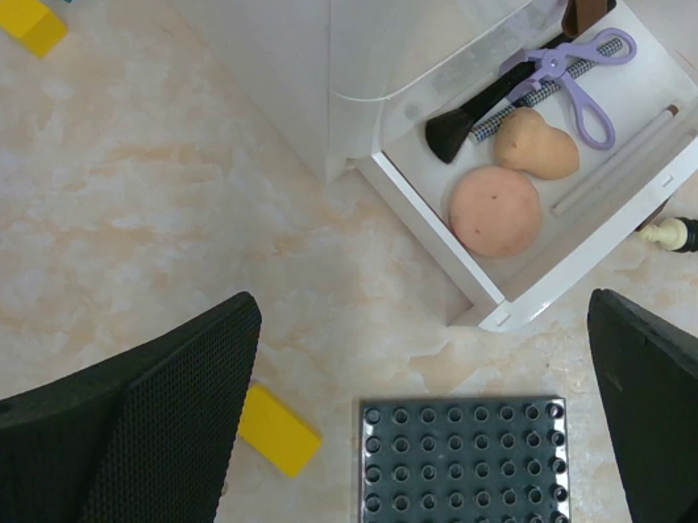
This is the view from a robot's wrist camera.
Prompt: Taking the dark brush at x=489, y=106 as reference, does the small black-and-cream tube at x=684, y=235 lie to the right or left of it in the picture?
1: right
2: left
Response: 1

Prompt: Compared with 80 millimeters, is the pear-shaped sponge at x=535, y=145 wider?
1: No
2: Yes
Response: 1

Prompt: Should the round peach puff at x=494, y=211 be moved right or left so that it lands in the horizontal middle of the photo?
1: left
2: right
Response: 1

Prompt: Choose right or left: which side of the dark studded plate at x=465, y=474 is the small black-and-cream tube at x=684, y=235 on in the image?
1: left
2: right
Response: 2

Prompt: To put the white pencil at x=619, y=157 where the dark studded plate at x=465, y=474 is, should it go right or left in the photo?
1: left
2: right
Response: 1

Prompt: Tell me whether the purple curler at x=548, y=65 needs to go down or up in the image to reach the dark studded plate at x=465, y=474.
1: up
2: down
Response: 2

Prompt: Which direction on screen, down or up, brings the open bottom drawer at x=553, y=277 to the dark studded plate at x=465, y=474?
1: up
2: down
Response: 2

